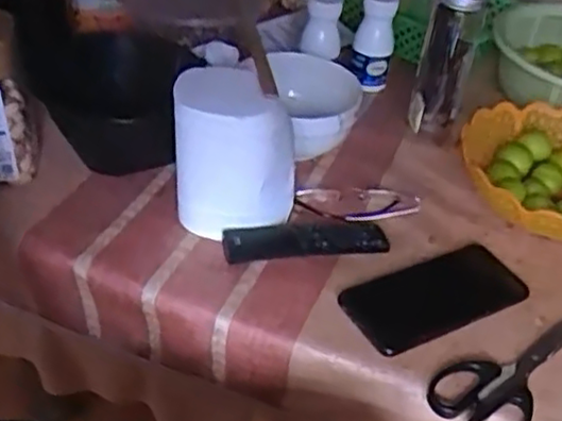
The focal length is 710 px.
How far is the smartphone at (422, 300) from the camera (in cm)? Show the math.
Opposite edges: (357, 328), (507, 267)
Real size parallel to the image plane ≈ 14.0 cm
Apparent size = √((507 - 357)² + (328 - 267)²) = 162 px
Distance = focal length × real size / apparent size = 710 × 14.0 / 162 = 61.4 cm
